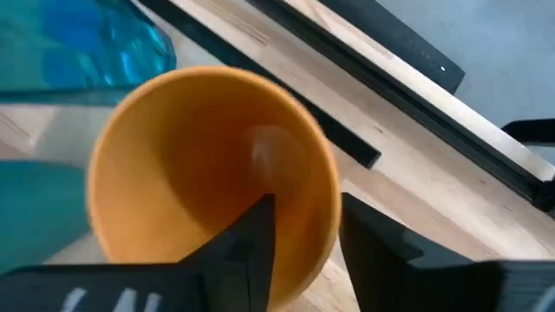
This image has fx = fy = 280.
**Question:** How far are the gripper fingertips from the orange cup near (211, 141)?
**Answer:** 5.7cm

